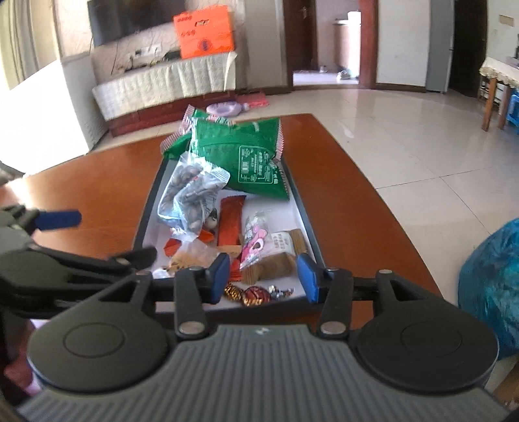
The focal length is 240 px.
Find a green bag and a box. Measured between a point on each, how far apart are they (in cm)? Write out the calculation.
Green bag: pixel (249, 150), depth: about 27.3 cm
Box: pixel (204, 32), depth: about 142.2 cm
Difference across the image: about 124.3 cm
Depth difference = 142.2 - 27.3 = 114.9 cm
Straight-line distance = sqrt(difference across the image^2 + depth difference^2) = sqrt(124.3^2 + 114.9^2) = 169.3 cm
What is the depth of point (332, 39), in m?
2.870
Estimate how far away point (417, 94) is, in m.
2.239
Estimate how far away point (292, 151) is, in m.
0.406
